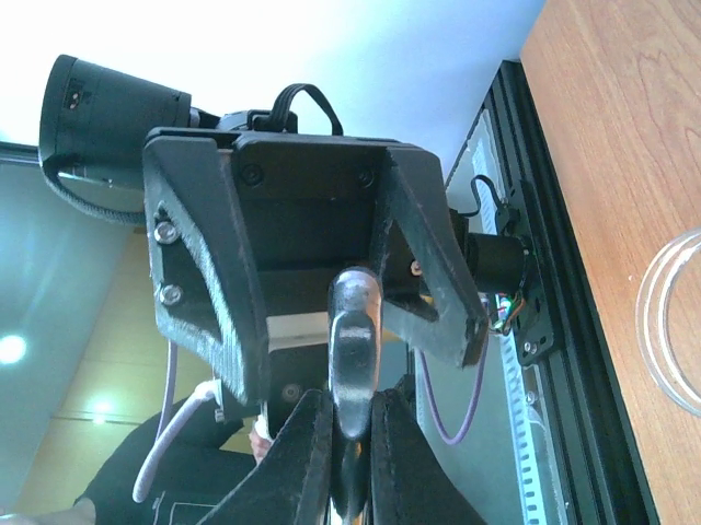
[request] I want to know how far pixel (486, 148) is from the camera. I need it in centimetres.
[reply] 59.8 centimetres
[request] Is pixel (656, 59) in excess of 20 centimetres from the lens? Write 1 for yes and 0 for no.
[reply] 1
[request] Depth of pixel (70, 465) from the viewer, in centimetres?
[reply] 277.1 centimetres
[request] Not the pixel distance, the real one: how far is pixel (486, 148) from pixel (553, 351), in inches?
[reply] 12.5 inches
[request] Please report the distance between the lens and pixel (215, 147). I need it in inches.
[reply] 5.0 inches
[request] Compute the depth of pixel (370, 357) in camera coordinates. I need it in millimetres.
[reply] 78 millimetres
